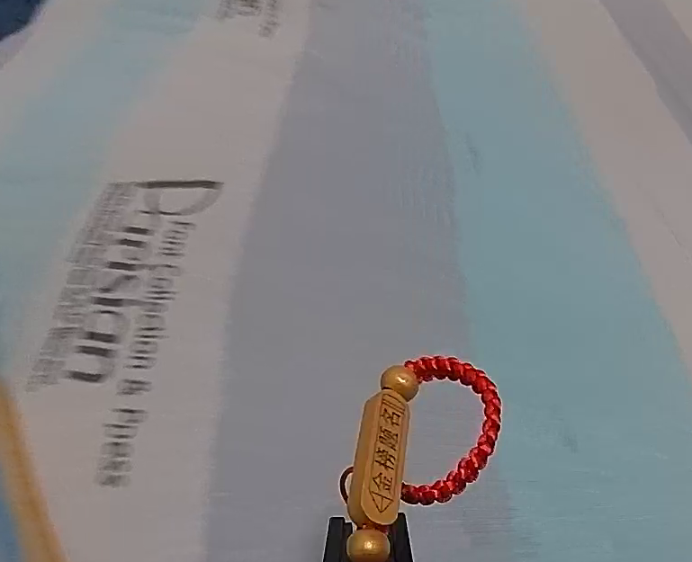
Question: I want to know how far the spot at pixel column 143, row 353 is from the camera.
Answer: 0.312 m

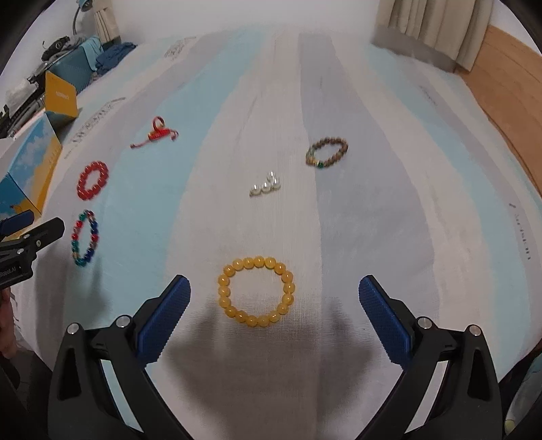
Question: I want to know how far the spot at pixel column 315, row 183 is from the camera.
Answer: 0.235 m

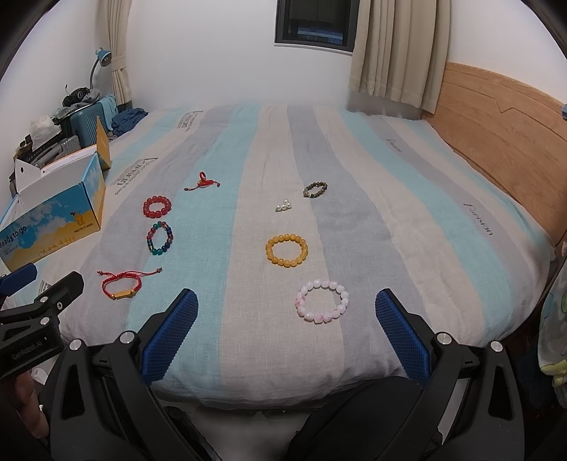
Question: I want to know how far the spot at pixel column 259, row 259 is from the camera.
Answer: 0.332 m

